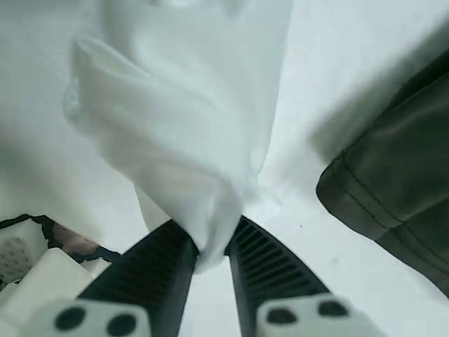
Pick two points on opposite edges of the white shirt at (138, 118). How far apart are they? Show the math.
True size ≈ 10.8 cm
Opposite edges: (63, 106), (269, 140)
Size in pixels = √((269 - 63)² + (140 - 106)²) = 209 px
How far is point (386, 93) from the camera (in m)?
0.14
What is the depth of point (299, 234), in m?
0.18
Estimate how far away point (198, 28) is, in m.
0.13
